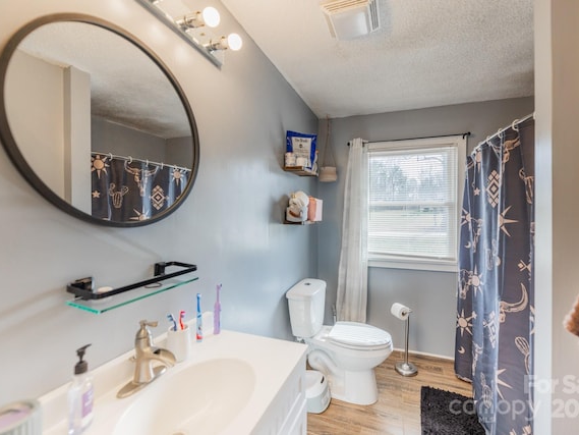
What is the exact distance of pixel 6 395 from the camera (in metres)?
0.60

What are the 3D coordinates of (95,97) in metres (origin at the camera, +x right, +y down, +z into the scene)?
(-0.56, -0.35, 0.78)

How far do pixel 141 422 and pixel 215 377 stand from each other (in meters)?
0.23

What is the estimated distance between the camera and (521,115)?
202cm

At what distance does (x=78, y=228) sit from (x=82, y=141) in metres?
0.24

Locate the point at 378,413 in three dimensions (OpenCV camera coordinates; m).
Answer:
(0.60, 1.30, 1.66)

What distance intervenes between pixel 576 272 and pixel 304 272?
1.76 metres

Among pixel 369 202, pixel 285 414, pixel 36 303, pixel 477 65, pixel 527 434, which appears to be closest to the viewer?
pixel 36 303

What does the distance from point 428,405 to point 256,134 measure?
2.14 m

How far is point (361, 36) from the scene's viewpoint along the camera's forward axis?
133cm

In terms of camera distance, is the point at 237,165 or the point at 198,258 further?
the point at 237,165

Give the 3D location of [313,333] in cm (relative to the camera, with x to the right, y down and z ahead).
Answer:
(19, 86, 188)

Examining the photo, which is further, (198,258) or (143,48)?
(198,258)

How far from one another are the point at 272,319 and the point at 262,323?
0.45 feet

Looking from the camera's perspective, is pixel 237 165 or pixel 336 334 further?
pixel 336 334

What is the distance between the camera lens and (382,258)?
2395mm

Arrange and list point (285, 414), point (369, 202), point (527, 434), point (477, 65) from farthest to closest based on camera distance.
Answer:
point (369, 202), point (477, 65), point (527, 434), point (285, 414)

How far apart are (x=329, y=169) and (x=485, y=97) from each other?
1.44m

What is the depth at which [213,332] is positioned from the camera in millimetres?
1129

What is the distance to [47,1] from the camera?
0.68 metres

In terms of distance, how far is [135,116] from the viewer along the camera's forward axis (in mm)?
905

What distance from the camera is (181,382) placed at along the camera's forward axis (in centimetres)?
86

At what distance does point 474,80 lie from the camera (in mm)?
1833
